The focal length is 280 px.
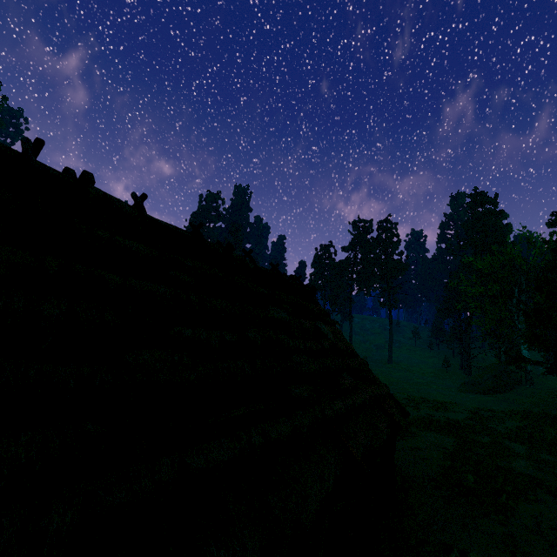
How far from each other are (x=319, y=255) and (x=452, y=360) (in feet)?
144

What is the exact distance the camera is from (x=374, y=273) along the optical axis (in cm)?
6869

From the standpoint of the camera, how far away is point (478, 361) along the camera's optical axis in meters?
71.6

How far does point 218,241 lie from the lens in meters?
8.61

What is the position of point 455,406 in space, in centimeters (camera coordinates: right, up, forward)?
(1917, -1380, 3014)

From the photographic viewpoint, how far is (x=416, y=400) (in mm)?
29859

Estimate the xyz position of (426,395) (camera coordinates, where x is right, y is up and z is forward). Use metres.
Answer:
(18.93, -14.93, 35.53)

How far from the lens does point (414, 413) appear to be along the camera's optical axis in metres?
23.6

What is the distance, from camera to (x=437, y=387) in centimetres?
4197

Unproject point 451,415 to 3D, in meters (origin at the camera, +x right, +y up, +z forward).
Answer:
(15.34, -12.17, 24.73)

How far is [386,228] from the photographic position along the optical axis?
234ft

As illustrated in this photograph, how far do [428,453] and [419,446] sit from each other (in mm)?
1313

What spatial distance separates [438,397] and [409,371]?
26.5m

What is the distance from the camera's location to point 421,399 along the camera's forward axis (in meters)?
31.2

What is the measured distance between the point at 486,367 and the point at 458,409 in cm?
2119

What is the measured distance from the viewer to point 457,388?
141ft
